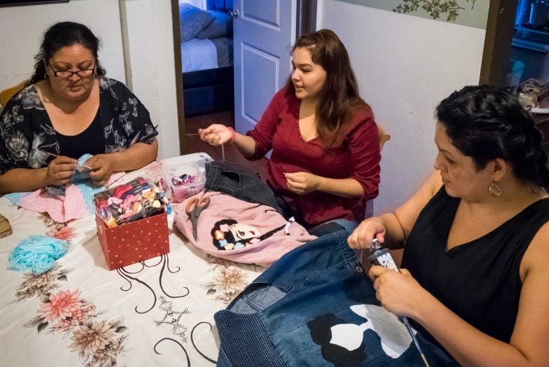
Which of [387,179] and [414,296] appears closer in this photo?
[414,296]

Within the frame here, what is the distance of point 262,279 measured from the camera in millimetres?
1140

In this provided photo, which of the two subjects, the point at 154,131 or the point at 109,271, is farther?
the point at 154,131

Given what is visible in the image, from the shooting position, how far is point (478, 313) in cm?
106

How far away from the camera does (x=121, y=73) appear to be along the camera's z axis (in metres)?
2.48

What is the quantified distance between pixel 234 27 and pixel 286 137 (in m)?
2.17

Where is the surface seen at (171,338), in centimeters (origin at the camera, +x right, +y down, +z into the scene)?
(-22, 33, 109)

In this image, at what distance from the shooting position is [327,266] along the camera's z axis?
1.20 meters

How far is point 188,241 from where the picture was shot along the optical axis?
4.62ft

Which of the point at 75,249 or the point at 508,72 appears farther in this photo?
the point at 508,72

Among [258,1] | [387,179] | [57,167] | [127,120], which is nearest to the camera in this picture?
[57,167]

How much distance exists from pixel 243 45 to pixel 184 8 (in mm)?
1350

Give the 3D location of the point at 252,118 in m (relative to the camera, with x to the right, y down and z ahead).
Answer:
(-0.16, -0.48, 3.73)

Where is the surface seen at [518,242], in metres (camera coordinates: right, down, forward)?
(0.49, 0.12, 1.02)

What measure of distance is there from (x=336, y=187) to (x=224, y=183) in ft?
1.31

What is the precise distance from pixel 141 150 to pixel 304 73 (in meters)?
0.63

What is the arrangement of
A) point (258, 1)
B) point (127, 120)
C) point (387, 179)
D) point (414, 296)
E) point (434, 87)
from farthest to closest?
point (258, 1) > point (387, 179) > point (434, 87) > point (127, 120) > point (414, 296)

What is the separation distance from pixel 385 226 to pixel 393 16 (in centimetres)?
142

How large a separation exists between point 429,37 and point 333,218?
3.26 ft

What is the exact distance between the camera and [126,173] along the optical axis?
1.76m

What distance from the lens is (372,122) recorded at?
1.74 meters

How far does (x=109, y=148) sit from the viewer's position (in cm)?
181

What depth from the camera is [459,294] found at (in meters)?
1.09
